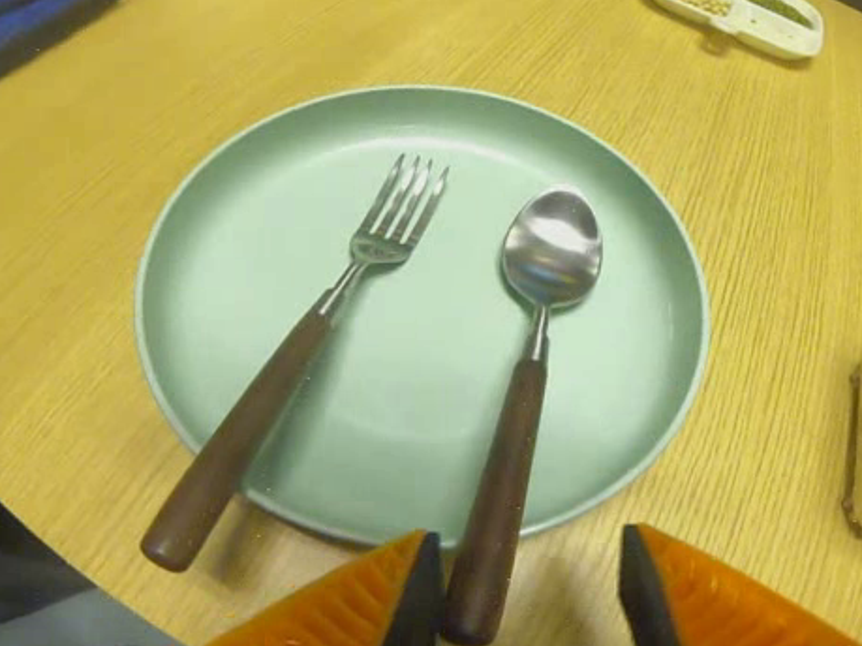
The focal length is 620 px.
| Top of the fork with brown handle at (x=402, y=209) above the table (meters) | 0.053 |
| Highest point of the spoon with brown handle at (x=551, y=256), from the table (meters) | 0.058 |
